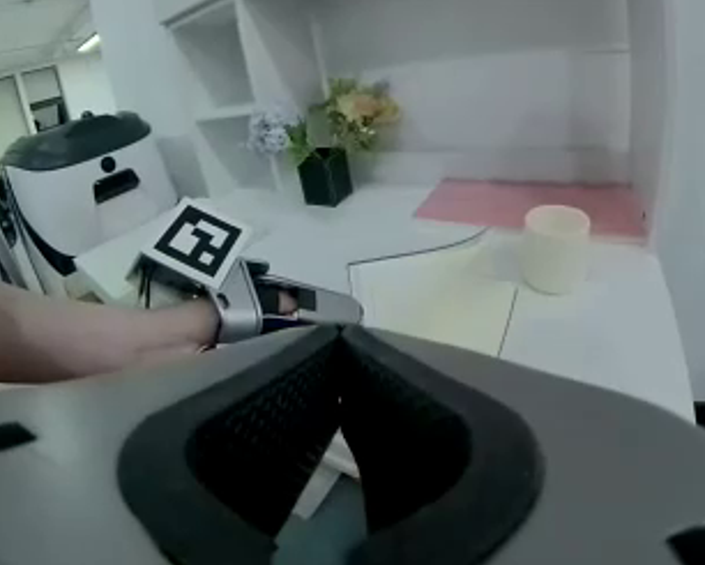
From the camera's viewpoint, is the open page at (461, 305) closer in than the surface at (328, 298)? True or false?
False
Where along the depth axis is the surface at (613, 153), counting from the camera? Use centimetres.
55.6
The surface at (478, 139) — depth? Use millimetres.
674
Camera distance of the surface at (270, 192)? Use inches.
35.3
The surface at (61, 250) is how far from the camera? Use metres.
0.914
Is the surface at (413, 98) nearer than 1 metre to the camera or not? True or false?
True
